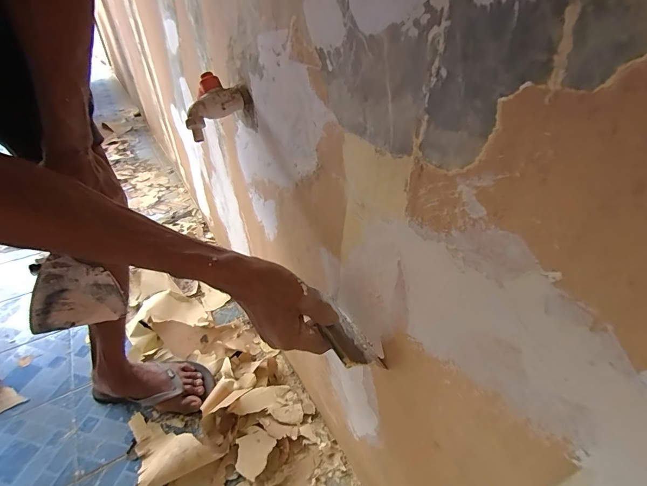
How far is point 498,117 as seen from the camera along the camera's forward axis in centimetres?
17.9

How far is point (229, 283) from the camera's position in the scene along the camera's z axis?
1.005 feet

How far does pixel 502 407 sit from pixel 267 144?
15.78 inches

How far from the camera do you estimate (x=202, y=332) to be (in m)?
0.86

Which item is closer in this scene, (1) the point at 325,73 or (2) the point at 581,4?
(2) the point at 581,4

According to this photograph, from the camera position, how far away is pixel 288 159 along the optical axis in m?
0.43

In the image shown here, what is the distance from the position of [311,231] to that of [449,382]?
0.763ft

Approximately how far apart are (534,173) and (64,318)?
476mm

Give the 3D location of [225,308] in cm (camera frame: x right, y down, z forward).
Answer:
(-27.5, 18.3, 95.7)

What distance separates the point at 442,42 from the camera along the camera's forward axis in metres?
0.19

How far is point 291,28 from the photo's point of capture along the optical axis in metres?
0.33

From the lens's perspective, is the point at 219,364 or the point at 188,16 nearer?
the point at 188,16

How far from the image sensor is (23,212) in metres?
0.27

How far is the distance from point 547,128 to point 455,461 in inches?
12.22

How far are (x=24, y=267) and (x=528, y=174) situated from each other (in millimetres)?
1399

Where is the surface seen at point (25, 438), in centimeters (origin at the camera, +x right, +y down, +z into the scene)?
(-60.0, 39.3, 69.0)

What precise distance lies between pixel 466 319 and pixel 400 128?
0.15m

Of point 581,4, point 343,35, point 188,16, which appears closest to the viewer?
point 581,4

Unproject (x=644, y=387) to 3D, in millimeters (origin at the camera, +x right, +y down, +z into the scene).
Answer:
(150, 68, 161)

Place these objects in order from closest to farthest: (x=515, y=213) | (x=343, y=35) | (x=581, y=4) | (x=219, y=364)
(x=581, y=4), (x=515, y=213), (x=343, y=35), (x=219, y=364)

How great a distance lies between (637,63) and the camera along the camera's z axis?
0.417 ft

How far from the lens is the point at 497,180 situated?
0.19 m

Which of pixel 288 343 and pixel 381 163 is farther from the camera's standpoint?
pixel 288 343
